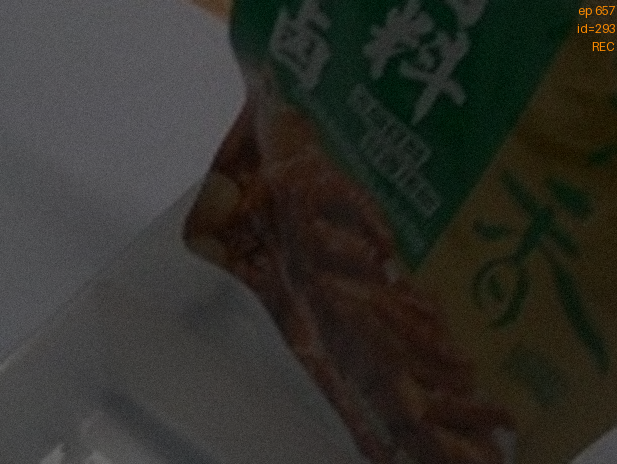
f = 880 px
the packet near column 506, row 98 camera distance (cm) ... 19.0
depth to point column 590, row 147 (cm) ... 17.5
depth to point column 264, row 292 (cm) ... 32.5
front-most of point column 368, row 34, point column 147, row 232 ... point column 368, row 34
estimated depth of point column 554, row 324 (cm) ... 19.6
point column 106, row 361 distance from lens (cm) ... 30.2
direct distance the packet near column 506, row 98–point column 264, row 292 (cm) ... 15.5
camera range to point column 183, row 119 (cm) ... 40.9
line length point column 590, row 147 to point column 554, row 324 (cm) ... 4.2
